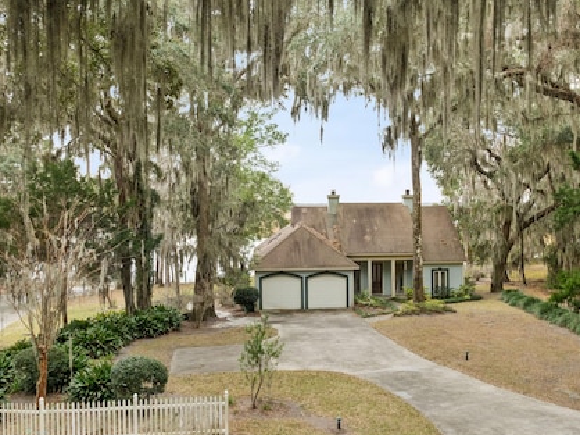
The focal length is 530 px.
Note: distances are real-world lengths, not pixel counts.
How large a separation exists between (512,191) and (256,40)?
17630 mm

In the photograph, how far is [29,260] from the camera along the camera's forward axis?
11563 mm

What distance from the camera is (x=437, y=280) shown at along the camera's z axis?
87.2ft

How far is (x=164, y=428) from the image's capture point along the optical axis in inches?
353

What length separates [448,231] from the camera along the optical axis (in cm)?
2784

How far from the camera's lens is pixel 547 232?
26.9 meters

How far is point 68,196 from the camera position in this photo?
15512mm

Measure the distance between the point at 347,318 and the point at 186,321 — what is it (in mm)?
6461

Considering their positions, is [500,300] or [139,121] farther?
[500,300]

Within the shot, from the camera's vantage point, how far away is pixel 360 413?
9931 mm

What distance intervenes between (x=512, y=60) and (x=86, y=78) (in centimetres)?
1036

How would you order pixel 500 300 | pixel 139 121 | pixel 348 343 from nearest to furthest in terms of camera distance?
pixel 139 121, pixel 348 343, pixel 500 300

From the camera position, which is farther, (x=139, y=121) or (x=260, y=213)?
(x=260, y=213)

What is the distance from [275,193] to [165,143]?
20.6ft

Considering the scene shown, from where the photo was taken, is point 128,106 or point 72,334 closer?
point 128,106

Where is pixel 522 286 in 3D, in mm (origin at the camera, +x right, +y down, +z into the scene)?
(13238, 3953, 28863)

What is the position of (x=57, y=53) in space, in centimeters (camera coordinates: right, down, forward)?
(-344, -245, 841)

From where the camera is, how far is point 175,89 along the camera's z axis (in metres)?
17.2

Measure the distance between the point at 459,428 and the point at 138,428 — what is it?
548cm

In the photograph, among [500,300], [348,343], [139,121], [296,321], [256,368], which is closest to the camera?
[139,121]

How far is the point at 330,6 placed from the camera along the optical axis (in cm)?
792

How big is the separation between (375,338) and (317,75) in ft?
29.4

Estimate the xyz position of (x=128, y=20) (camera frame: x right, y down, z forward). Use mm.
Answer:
(-2548, -3146, 8867)
